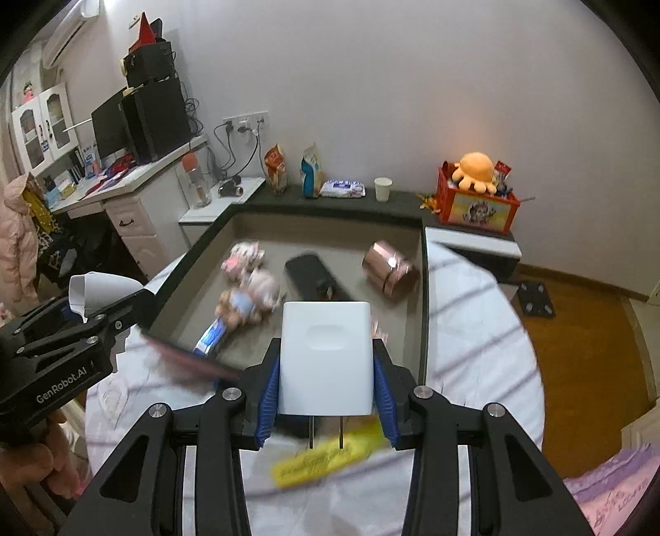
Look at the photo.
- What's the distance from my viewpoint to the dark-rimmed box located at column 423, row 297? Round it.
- 9 inches
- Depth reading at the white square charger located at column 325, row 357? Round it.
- 4 inches
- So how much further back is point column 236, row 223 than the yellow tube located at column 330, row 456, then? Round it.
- 8 inches
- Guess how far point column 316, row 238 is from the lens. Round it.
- 14 inches
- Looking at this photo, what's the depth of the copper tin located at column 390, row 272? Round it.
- 10 inches
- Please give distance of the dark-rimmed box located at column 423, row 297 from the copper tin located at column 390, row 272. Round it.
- 2 inches
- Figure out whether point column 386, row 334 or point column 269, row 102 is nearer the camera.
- Point column 386, row 334
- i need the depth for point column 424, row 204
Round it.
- 39 inches
